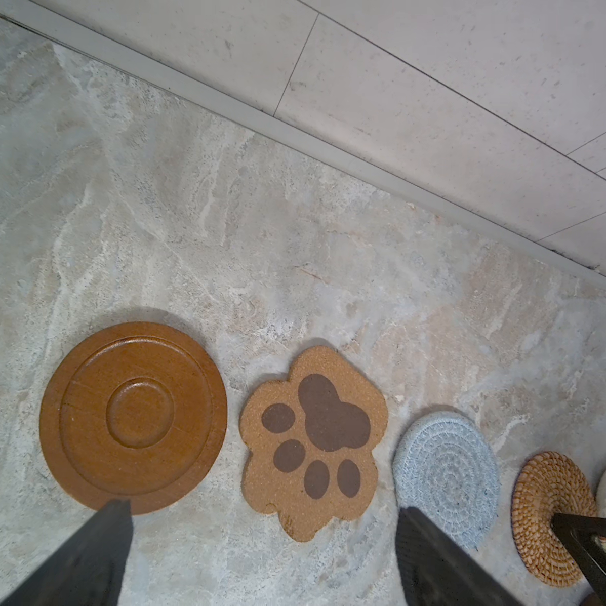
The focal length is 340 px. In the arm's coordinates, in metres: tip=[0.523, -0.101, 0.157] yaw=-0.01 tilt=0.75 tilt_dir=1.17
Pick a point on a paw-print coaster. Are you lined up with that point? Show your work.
Paw-print coaster: pixel (313, 421)
Going straight down, the gripper lands at: (199, 443)
Gap right in the picture ~ 0.083 m
Gap up in the picture ~ 0.011 m
Picture right, in the arm's axes = (cos(yaw), sin(yaw)) = (cos(-0.01), sin(-0.01)) = (1.000, -0.010)
Picture up, in the arm's axes = (-sin(yaw), cos(yaw)) = (0.010, 1.000)
Move = gap right * picture right + gap up * picture up = 0.083 * (1.000, -0.010) + 0.011 * (0.010, 1.000) = (0.083, 0.010) m
Goal = tip + move = (0.523, -0.101) + (0.083, 0.010) = (0.606, -0.091) m
Length of the move = sqrt(0.083**2 + 0.010**2) = 0.084 m
Lined up (within 0.02 m)? 0.084 >= 0.02, so no
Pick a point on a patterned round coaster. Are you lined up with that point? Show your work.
Patterned round coaster: pixel (444, 463)
Going straight down, the gripper lands at: (199, 443)
Gap right in the picture ~ 0.203 m
Gap up in the picture ~ -0.024 m
Picture right, in the arm's axes = (cos(yaw), sin(yaw)) = (cos(-0.01), sin(-0.01)) = (1.000, -0.010)
Picture up, in the arm's axes = (-sin(yaw), cos(yaw)) = (0.010, 1.000)
Move = gap right * picture right + gap up * picture up = 0.203 * (1.000, -0.010) + (-0.024) * (0.010, 1.000) = (0.203, -0.026) m
Goal = tip + move = (0.523, -0.101) + (0.203, -0.026) = (0.726, -0.127) m
Length of the move = sqrt(0.203**2 + (-0.026)**2) = 0.205 m
Lined up (within 0.02 m)? 0.205 >= 0.02, so no
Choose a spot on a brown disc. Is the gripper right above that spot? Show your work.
Brown disc: pixel (134, 404)
Going straight down, the gripper lands at: (199, 443)
Gap right in the picture ~ -0.041 m
Gap up in the picture ~ 0.024 m
Picture right, in the arm's axes = (cos(yaw), sin(yaw)) = (cos(-0.01), sin(-0.01)) = (1.000, -0.010)
Picture up, in the arm's axes = (-sin(yaw), cos(yaw)) = (0.010, 1.000)
Move = gap right * picture right + gap up * picture up = -0.041 * (1.000, -0.010) + 0.024 * (0.010, 1.000) = (-0.041, 0.024) m
Goal = tip + move = (0.523, -0.101) + (-0.041, 0.024) = (0.482, -0.077) m
Length of the move = sqrt((-0.041)**2 + 0.024**2) = 0.048 m
Lined up (within 0.02 m)? 0.048 >= 0.02, so no
